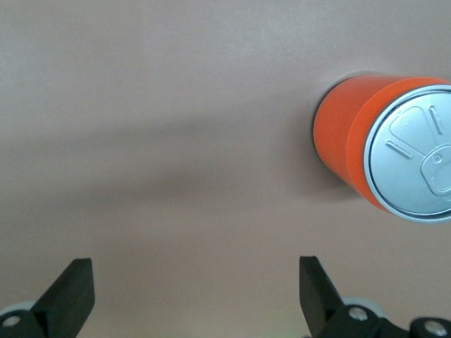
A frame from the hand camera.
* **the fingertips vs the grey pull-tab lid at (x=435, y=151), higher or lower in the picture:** Lower.
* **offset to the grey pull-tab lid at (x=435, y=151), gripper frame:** Right: 26.1 cm; up: 1.2 cm; forward: 23.8 cm.
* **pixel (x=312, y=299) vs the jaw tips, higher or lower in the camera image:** Lower.
